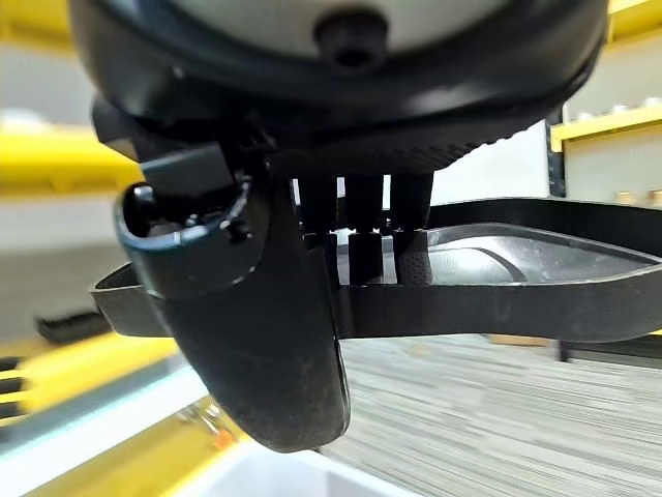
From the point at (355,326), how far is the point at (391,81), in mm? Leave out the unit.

76

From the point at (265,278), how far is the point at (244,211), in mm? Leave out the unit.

15

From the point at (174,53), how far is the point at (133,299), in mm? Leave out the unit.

121

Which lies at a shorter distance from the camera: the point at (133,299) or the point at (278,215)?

point at (278,215)

